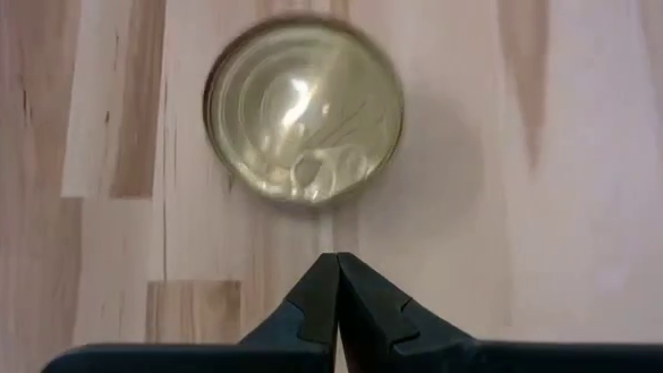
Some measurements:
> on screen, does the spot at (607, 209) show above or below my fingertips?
above
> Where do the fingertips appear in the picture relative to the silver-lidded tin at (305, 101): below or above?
below
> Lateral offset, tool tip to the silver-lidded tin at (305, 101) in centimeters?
left: 1.1
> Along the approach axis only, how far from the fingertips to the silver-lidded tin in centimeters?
10.0
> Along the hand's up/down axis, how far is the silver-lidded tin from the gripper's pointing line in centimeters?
up: 4.2
